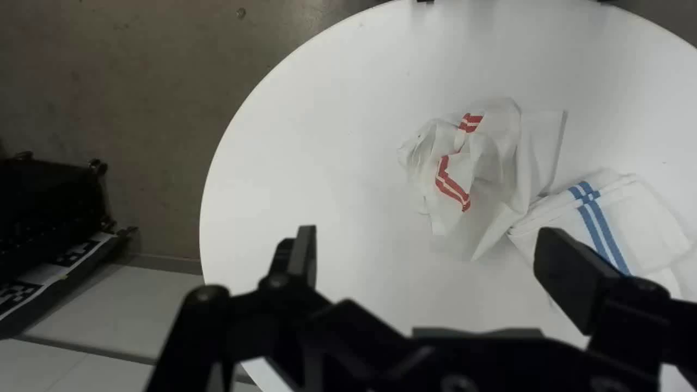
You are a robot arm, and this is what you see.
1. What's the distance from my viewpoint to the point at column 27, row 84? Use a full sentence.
From the viewpoint of this photo, the point at column 27, row 84 is 159.9 centimetres away.
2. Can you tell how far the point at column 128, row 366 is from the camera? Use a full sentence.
From where the picture was taken, the point at column 128, row 366 is about 112.2 centimetres away.
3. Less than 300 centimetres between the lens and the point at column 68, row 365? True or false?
true
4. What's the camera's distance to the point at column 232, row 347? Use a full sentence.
The camera's distance to the point at column 232, row 347 comes out to 10.8 centimetres.
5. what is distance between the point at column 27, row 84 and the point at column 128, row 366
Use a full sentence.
The point at column 128, row 366 lies at a distance from the point at column 27, row 84 of about 123.6 centimetres.
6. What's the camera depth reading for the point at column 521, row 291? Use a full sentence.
The camera sees the point at column 521, row 291 at a depth of 63.2 centimetres.
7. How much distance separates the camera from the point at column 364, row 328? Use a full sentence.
The distance between the lens and the point at column 364, row 328 is 9.0 centimetres.
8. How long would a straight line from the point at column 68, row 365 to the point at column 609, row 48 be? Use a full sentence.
The vector from the point at column 68, row 365 to the point at column 609, row 48 has a length of 143.5 centimetres.
